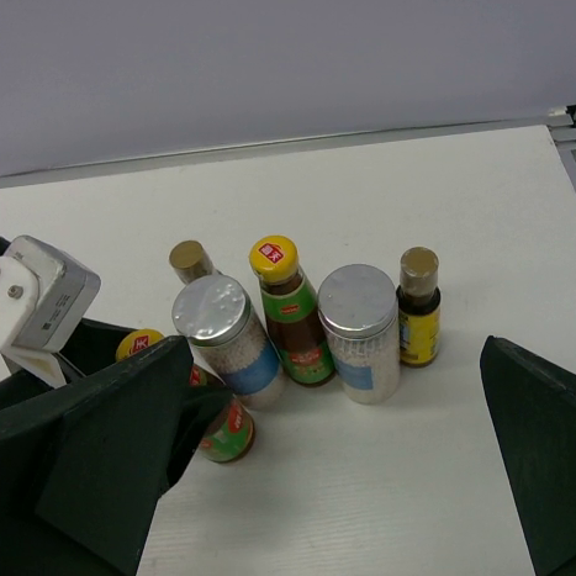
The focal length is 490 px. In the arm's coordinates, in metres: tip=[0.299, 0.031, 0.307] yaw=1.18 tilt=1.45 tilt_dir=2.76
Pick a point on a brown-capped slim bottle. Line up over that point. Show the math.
Brown-capped slim bottle: pixel (419, 307)
Where the gripper would land: (378, 510)
Error right in the image ≈ 0.043 m
Error up in the image ≈ 0.130 m
Image right, in the arm's axes = (cos(yaw), sin(yaw)) = (cos(1.18), sin(1.18)) = (0.381, 0.925)
Image up, in the arm's axes = (-sin(yaw), cos(yaw)) = (-0.925, 0.381)
Move = error right × image right + error up × image up = 0.043 × (0.381, 0.925) + 0.130 × (-0.925, 0.381) = (-0.104, 0.089) m
Goal = tip + move = (0.299, 0.031) + (-0.104, 0.089) = (0.195, 0.120) m
Length of the move = √((-0.104)² + 0.089²) = 0.137 m
Lined up before moving (within 0.02 m)? 0.137 ≥ 0.02, so no
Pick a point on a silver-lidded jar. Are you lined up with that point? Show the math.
Silver-lidded jar: pixel (220, 336)
Where the gripper would land: (378, 510)
Error right in the image ≈ -0.102 m
Error up in the image ≈ 0.093 m
Image right, in the arm's axes = (cos(yaw), sin(yaw)) = (cos(1.18), sin(1.18)) = (0.381, 0.925)
Image up, in the arm's axes = (-sin(yaw), cos(yaw)) = (-0.925, 0.381)
Move = error right × image right + error up × image up = -0.102 × (0.381, 0.925) + 0.093 × (-0.925, 0.381) = (-0.125, -0.059) m
Goal = tip + move = (0.299, 0.031) + (-0.125, -0.059) = (0.174, -0.028) m
Length of the move = √((-0.125)² + (-0.059)²) = 0.138 m
Lined up (within 0.02 m)? 0.138 ≥ 0.02, so no
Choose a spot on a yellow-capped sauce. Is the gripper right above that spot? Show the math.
Yellow-capped sauce: pixel (288, 310)
Where the gripper would land: (378, 510)
Error right in the image ≈ -0.055 m
Error up in the image ≈ 0.116 m
Image right, in the arm's axes = (cos(yaw), sin(yaw)) = (cos(1.18), sin(1.18)) = (0.381, 0.925)
Image up, in the arm's axes = (-sin(yaw), cos(yaw)) = (-0.925, 0.381)
Move = error right × image right + error up × image up = -0.055 × (0.381, 0.925) + 0.116 × (-0.925, 0.381) = (-0.128, -0.007) m
Goal = tip + move = (0.299, 0.031) + (-0.128, -0.007) = (0.171, 0.024) m
Length of the move = √((-0.128)² + (-0.007)²) = 0.128 m
Lined up (within 0.02 m)? 0.128 ≥ 0.02, so no
